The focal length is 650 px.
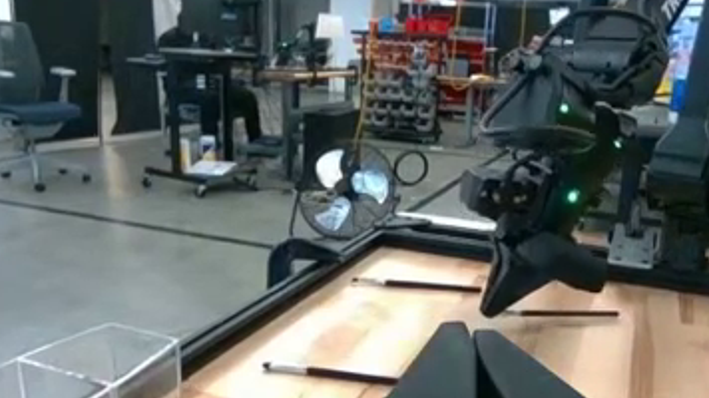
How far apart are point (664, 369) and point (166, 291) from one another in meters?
2.12

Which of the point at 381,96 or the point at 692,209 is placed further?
the point at 381,96

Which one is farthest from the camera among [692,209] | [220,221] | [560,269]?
[220,221]

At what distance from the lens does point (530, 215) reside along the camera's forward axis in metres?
0.47

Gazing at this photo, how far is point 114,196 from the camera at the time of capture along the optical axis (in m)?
3.31

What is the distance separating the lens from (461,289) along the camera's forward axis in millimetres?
513

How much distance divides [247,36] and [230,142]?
0.66 metres

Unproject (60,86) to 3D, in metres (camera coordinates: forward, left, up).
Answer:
(4.083, 1.740, 0.664)

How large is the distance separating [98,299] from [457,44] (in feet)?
8.96

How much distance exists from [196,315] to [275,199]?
116.2cm

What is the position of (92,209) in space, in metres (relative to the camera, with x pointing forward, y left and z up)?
(3.119, 1.204, -0.056)

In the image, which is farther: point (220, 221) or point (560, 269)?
point (220, 221)

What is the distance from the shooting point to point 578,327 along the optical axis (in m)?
0.46

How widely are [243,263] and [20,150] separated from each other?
228.6 cm

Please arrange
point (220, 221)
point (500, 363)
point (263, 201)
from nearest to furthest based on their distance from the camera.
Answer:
point (500, 363) → point (220, 221) → point (263, 201)

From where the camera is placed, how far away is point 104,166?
12.484ft

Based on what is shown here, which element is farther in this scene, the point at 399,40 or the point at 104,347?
the point at 399,40

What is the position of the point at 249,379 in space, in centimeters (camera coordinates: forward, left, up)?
(39.8, 6.4, -11.1)

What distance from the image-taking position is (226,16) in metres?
3.95

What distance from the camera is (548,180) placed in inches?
18.35

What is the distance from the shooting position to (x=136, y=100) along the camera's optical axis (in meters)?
4.46

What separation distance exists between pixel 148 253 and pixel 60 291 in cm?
39.3

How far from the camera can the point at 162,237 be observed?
280.8cm
